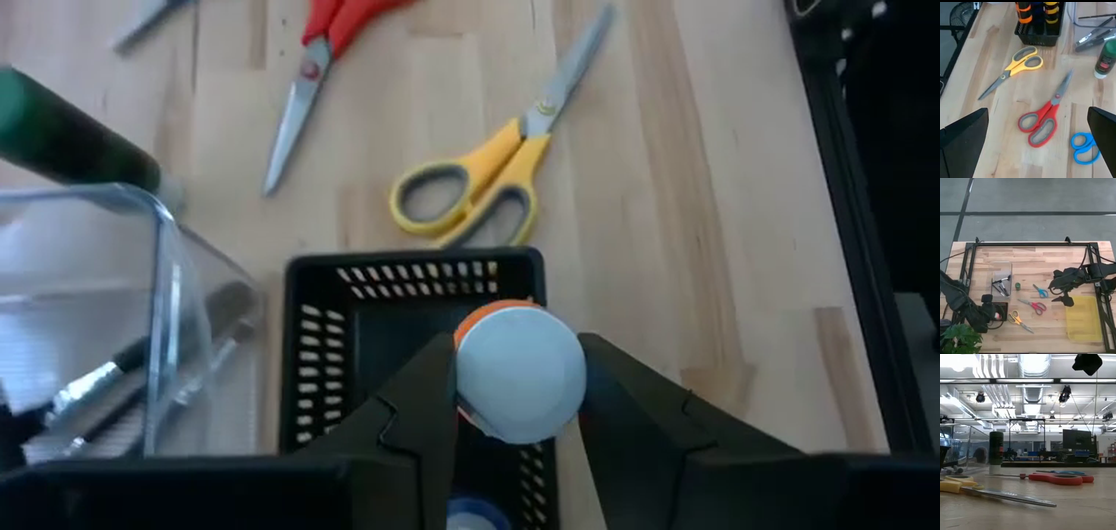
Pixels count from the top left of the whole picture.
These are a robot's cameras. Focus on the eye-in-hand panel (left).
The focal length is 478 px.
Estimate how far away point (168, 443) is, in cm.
24.3
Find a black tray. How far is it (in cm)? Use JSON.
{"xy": [331, 273], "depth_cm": 21.3}
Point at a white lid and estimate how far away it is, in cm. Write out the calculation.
Position in the image: (517, 373)
Edge pixels: (516, 299), (525, 443)
Span in the image = √((525 − 516)² + (443 − 299)²) = 144 px
True span ≈ 3.0 cm
Distance from the camera = focal length × true span / span in the image = 478 × 3.0 / 144 = 10.0 cm
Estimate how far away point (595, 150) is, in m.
0.27
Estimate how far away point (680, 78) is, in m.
0.28
